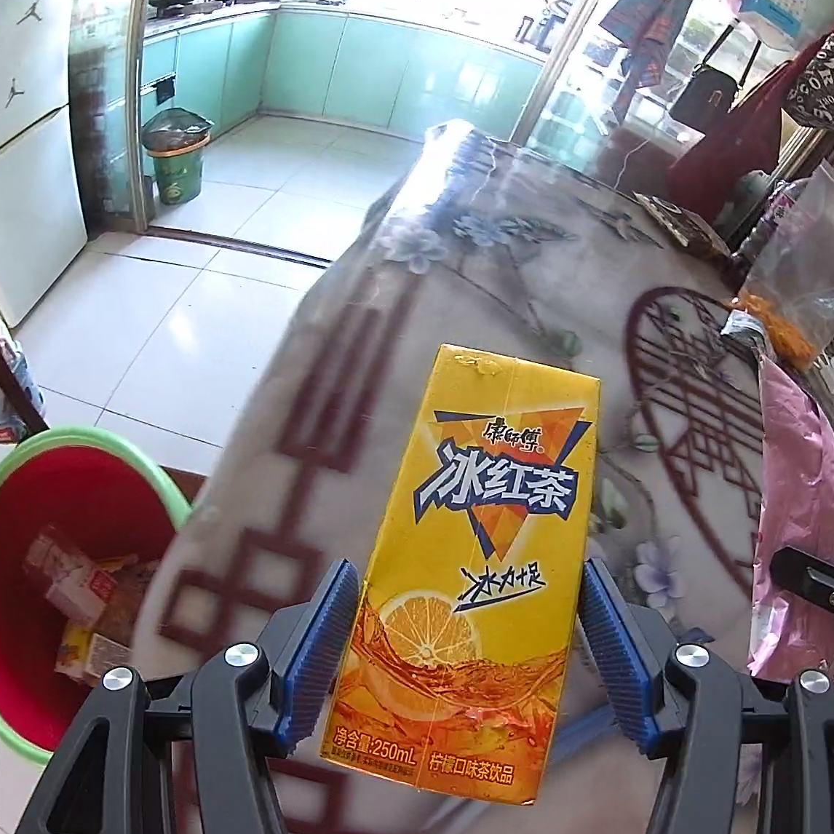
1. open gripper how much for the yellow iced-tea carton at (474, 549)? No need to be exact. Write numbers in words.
Five centimetres.
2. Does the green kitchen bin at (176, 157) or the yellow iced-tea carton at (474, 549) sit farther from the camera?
The green kitchen bin.
